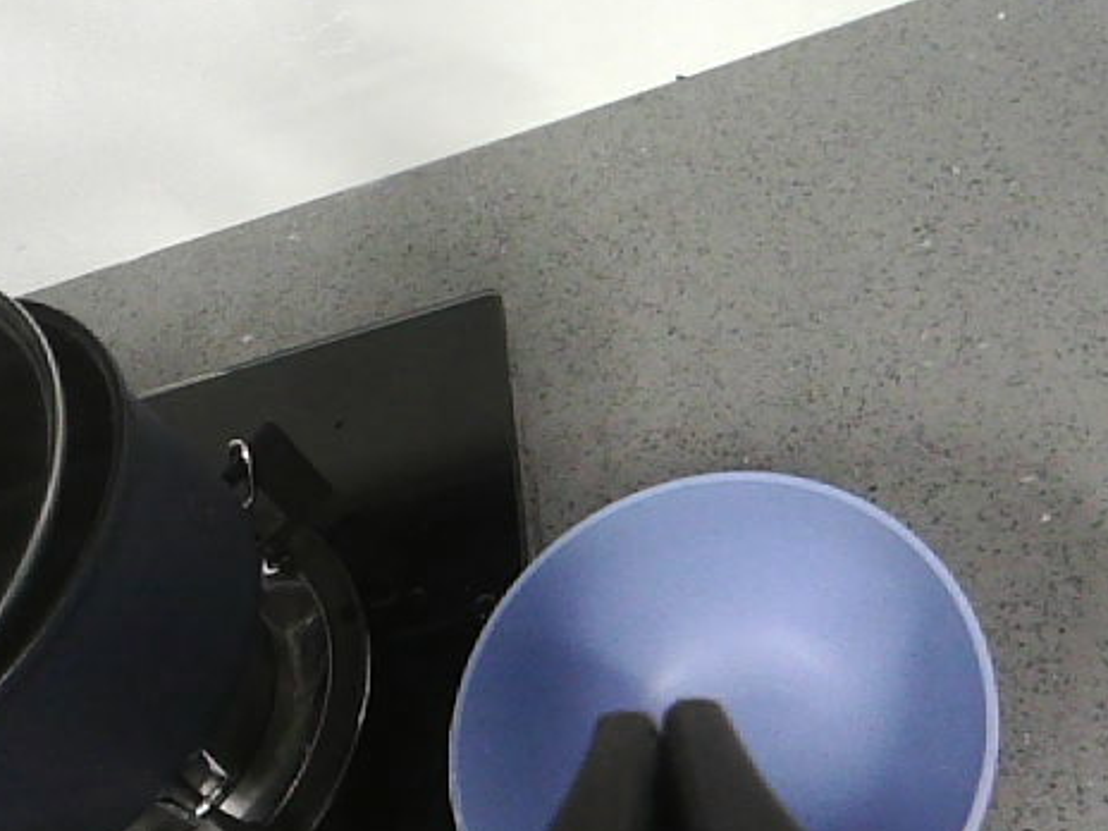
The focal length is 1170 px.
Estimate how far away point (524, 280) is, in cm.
52.3
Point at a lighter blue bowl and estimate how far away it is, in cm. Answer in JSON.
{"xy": [765, 595], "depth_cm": 38.2}
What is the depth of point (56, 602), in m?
0.293
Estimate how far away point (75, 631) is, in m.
0.302
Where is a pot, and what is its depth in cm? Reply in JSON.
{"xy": [75, 562], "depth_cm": 30.0}
